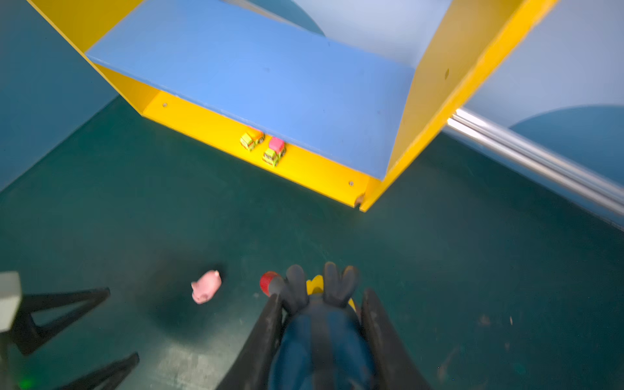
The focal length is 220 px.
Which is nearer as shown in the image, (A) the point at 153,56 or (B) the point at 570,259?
(A) the point at 153,56

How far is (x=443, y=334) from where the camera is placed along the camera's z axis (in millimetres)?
348

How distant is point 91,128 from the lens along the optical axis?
0.456m

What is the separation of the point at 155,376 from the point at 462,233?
543 millimetres

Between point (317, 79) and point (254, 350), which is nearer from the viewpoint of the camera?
point (254, 350)

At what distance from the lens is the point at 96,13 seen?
0.331 metres

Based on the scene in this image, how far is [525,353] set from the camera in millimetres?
343

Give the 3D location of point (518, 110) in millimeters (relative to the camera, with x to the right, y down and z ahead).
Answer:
(354, -111, 378)

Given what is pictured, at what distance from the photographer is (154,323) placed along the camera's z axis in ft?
1.109

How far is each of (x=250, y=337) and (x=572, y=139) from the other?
552mm

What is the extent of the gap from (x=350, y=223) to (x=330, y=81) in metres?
0.232

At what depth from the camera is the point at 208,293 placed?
0.337 meters

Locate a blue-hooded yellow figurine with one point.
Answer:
(320, 337)

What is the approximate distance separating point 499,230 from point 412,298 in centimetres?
21.5

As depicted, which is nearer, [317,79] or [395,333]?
[395,333]

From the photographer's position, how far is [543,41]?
295 mm

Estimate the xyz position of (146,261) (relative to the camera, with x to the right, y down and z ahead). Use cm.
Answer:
(-28.4, 13.0, 37.0)

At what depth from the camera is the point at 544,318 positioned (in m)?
0.362
